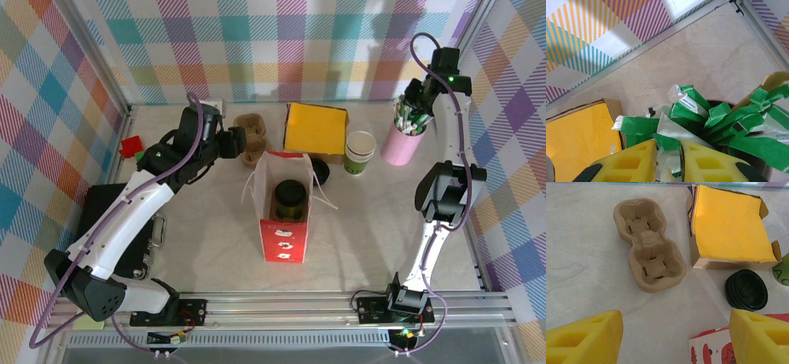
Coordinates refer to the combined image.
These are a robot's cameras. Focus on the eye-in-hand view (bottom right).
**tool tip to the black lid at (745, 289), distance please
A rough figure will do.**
37 centimetres.

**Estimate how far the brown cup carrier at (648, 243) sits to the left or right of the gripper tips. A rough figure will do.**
I'd say 5 centimetres left.

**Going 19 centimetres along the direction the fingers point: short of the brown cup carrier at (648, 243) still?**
yes

